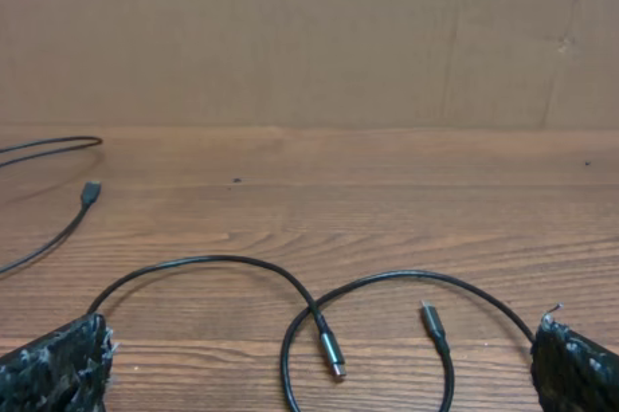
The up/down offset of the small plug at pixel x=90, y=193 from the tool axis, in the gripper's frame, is 131 mm down.
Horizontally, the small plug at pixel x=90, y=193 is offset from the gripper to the left.
